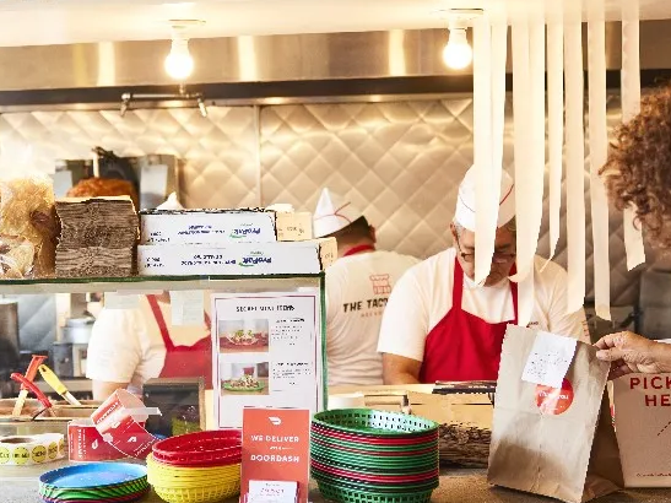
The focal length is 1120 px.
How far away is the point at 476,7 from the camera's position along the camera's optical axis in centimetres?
280

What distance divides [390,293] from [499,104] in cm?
227

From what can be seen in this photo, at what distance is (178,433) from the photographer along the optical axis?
8.85ft

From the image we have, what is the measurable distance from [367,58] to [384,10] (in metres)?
1.54

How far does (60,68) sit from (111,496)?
266 cm

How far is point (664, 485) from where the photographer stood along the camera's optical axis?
8.12 feet

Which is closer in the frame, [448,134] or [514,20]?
[514,20]

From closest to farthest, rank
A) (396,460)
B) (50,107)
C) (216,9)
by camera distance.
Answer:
(396,460)
(216,9)
(50,107)

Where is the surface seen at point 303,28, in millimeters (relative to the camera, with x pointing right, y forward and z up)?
(-90, 3112, 614)

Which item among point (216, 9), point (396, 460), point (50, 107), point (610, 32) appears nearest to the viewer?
point (396, 460)

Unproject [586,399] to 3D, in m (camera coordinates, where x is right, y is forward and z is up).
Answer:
(0.50, 2.32, -0.30)

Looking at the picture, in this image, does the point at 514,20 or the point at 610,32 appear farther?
the point at 610,32

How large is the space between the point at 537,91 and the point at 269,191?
3.44 meters

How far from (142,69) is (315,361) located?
236cm

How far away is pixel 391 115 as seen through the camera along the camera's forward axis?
6338 mm

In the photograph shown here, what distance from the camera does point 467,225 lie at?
14.0 feet

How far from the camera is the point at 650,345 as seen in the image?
235cm

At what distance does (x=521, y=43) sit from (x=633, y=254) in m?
0.61

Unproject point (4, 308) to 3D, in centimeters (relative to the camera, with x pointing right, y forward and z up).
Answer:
(-169, 559, -29)

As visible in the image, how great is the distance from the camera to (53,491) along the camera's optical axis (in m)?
2.29

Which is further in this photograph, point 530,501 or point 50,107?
point 50,107

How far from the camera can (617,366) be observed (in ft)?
7.87

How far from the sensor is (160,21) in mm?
2854
